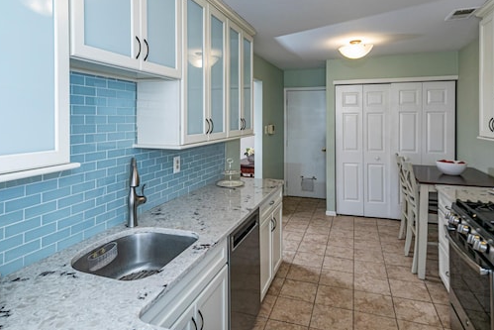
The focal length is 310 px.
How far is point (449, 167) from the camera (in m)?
3.180
